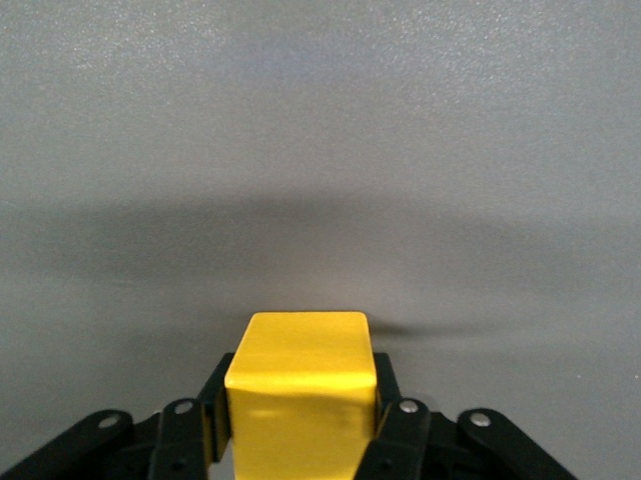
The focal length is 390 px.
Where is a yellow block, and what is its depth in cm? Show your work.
Position in the image: (300, 365)
Edges: (226, 395), (379, 395)
Size in the image = 379 - 226 = 153 px
True size: about 4.7 cm
Depth = focal length * true size / size in the image = 390 * 4.7 / 153 = 12.0 cm
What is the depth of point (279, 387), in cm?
11.8
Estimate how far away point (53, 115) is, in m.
0.15
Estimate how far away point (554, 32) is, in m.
0.14
